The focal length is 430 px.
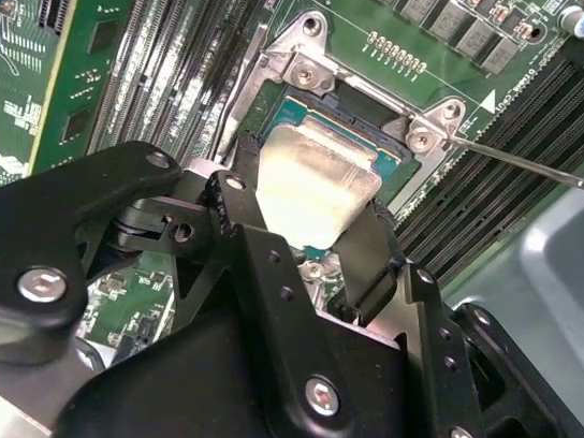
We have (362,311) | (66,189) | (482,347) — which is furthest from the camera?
(362,311)

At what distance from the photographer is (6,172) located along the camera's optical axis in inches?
6.21

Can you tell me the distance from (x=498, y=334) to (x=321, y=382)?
0.216 feet

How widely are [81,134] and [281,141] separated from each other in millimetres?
65

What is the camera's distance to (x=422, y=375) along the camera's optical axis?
0.263 feet

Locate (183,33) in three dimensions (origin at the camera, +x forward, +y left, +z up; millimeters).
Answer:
(128, 33, 56)

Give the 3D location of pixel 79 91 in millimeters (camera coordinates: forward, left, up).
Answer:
(119, 61, 36)

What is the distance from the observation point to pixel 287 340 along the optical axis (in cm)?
6.8

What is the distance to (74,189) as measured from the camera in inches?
3.16

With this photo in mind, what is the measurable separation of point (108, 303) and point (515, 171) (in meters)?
0.19

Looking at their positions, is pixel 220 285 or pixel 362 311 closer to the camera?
pixel 220 285

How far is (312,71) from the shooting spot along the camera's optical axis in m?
0.13

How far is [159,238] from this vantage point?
101mm

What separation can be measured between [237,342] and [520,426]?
64mm

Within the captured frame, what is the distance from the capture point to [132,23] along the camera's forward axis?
0.408 ft

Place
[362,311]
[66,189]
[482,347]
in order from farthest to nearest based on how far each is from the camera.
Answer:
[362,311] → [482,347] → [66,189]

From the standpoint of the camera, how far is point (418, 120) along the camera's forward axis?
0.470 feet

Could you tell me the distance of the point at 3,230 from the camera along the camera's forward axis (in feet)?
0.21

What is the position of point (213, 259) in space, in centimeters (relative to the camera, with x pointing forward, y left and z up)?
(9.7, 1.8, -0.9)

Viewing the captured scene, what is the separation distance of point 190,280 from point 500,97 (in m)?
0.12

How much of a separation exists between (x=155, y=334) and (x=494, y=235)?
0.17 m

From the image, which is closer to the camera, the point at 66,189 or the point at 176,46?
the point at 66,189

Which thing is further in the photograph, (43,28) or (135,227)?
(43,28)
